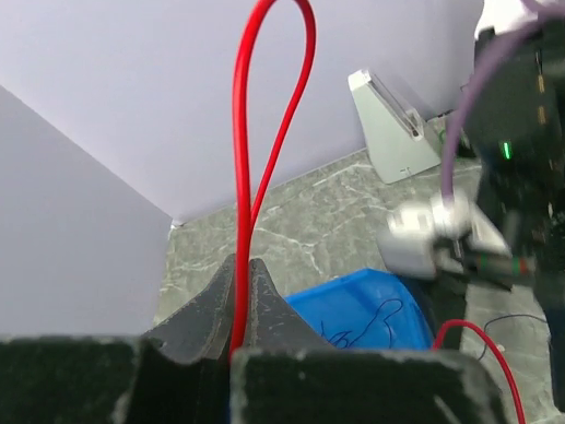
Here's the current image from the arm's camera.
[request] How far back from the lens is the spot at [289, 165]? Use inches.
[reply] ~36.8 inches
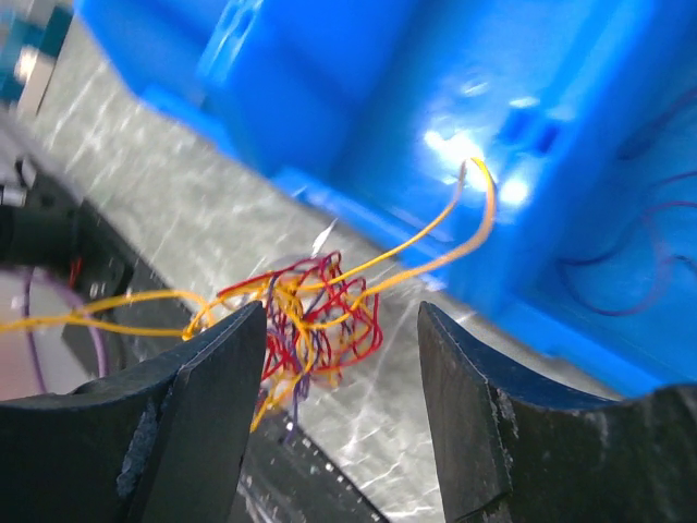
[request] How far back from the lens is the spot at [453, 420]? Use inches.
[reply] ~3.6 inches
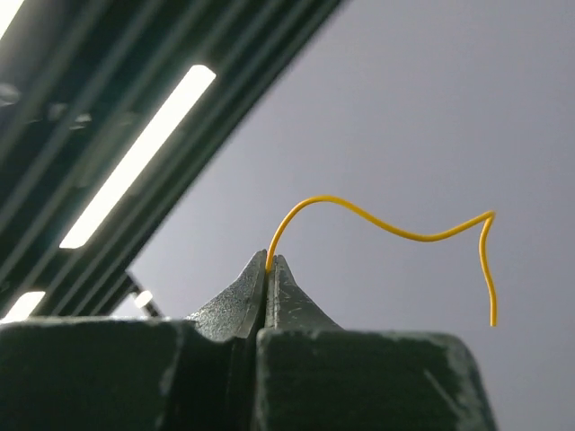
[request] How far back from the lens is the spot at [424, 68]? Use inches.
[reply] ~24.6 inches
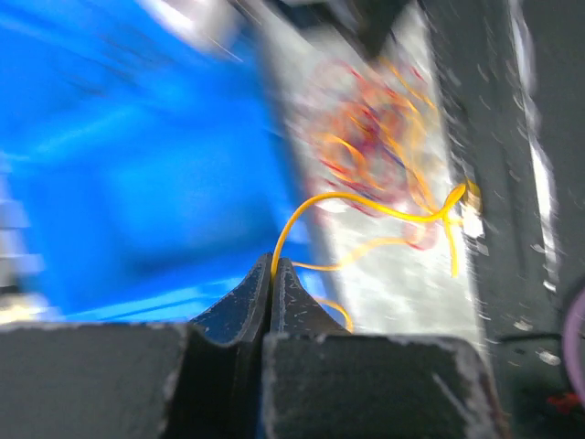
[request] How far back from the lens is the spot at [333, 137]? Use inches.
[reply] ~13.6 inches
